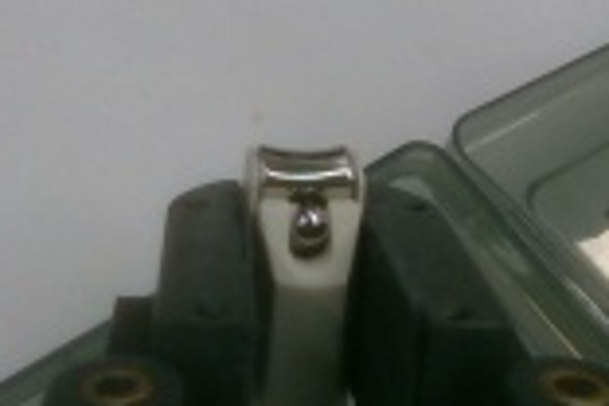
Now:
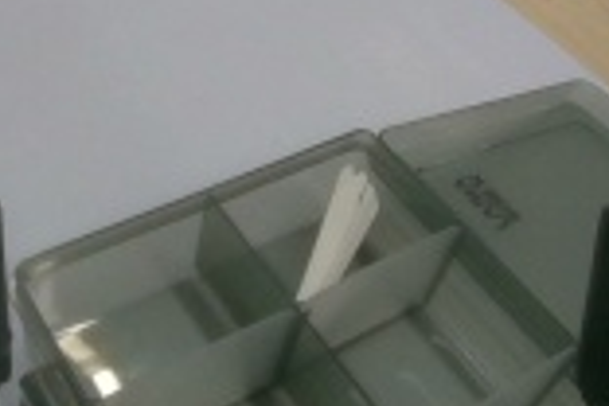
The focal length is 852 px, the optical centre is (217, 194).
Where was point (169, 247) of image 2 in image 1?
out of view
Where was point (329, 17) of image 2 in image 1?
out of view
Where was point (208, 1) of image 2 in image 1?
out of view
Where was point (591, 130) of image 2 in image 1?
out of view
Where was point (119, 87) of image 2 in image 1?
out of view
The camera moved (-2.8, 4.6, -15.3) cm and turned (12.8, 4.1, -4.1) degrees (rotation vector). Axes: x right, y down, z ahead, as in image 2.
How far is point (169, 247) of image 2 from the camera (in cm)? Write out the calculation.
In image 1: out of view, so can't triangulate
Depth ≈ 26.7 cm
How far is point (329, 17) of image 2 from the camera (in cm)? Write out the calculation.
In image 1: out of view, so can't triangulate
Depth ≈ 39.5 cm
